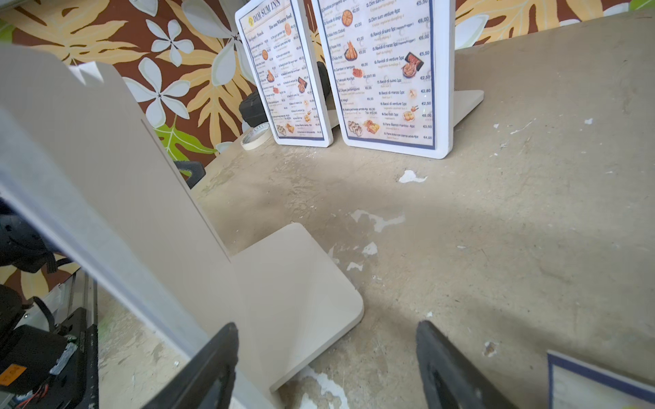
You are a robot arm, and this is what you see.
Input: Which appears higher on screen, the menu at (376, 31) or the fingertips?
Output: the menu at (376, 31)
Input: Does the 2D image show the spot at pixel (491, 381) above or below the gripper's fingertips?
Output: below
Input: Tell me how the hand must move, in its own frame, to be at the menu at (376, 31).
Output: right by 2.0 in, up by 5.2 in, forward by 9.1 in
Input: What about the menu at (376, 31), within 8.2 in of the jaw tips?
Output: nope
